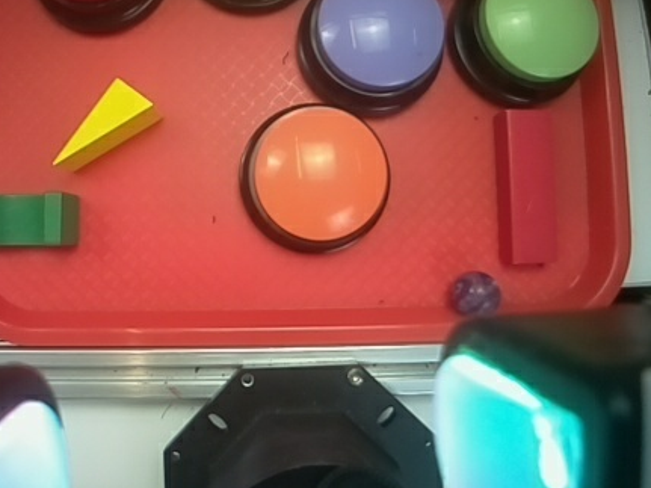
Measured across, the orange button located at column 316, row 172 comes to 8 cm.
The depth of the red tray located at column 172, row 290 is 29 cm.
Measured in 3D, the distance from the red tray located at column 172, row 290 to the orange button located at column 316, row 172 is 11 cm.
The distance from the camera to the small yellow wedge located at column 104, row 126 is 27 cm.
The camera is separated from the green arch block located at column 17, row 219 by 28 cm.
